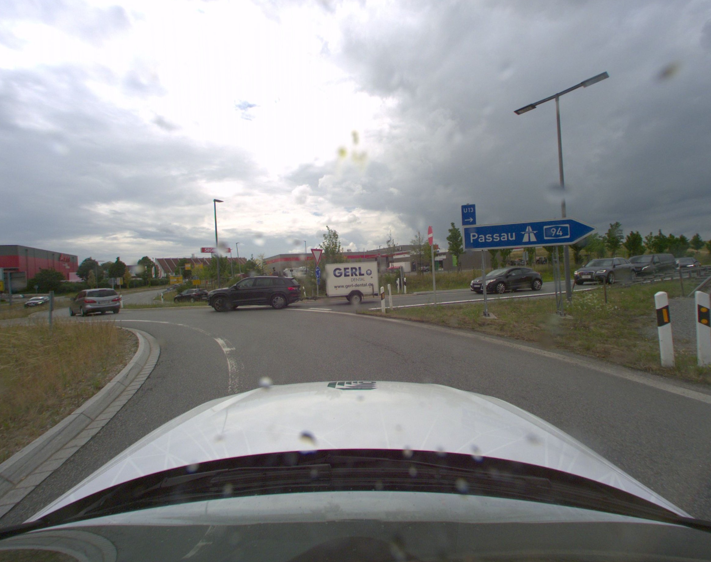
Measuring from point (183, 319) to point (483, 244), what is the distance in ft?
37.6

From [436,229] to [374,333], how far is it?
413cm

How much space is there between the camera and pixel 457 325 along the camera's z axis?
7901mm

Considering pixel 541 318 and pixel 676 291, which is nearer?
pixel 541 318

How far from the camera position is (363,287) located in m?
15.1

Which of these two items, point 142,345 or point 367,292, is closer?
point 142,345

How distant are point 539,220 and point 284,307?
36.0ft

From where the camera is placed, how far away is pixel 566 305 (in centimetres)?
1024

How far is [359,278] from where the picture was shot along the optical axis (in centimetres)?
1509

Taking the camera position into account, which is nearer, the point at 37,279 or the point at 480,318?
the point at 480,318

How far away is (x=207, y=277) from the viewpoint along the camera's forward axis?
173 feet

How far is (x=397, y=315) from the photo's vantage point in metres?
10.0

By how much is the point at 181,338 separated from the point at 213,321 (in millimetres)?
3266

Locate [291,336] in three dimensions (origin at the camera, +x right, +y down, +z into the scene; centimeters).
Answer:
(-159, 134, 741)

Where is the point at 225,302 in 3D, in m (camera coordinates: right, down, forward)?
(-6.33, 1.04, 14.31)

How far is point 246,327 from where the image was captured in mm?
9005

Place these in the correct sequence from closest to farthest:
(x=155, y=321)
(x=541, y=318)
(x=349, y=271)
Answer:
(x=541, y=318) → (x=155, y=321) → (x=349, y=271)

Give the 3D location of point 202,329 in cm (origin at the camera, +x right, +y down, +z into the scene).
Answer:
(-462, 144, 887)

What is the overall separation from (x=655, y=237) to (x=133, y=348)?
320ft

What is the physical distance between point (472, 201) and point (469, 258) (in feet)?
193

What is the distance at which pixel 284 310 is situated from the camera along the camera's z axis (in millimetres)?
13309

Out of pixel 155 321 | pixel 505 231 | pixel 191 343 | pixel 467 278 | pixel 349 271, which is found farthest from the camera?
pixel 467 278

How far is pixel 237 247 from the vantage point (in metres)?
52.2
